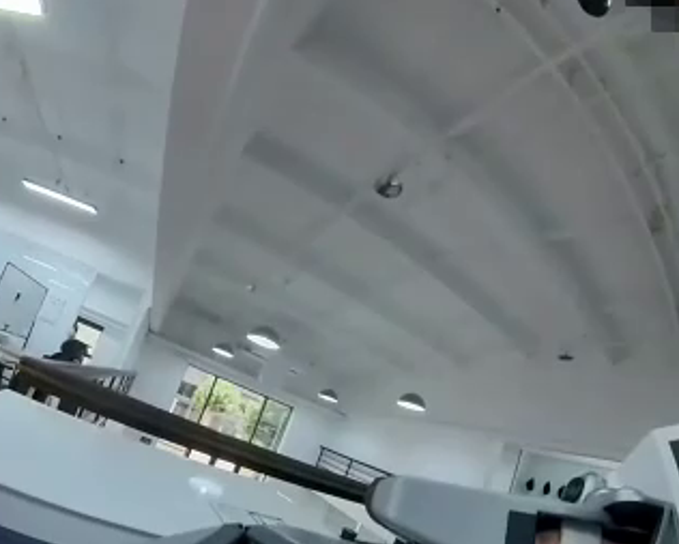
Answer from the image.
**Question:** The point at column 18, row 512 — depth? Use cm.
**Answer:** ~9.3cm

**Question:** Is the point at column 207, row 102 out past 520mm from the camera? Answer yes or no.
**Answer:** yes

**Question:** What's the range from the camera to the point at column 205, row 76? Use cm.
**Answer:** ~117.1cm

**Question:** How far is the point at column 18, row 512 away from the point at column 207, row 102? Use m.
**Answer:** ~1.526m

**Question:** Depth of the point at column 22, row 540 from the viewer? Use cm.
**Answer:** ~8.9cm

